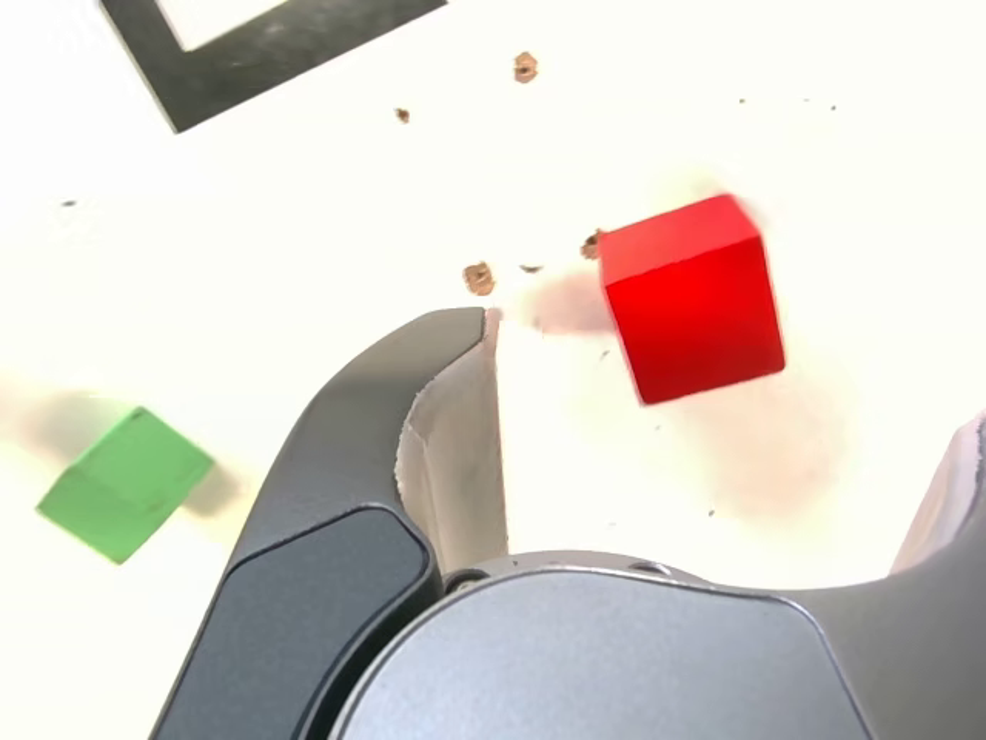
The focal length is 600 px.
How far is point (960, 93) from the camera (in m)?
0.158
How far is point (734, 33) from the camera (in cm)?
15.8
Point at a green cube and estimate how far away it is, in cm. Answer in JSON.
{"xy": [134, 477], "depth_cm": 23.7}
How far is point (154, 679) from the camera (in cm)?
36.4
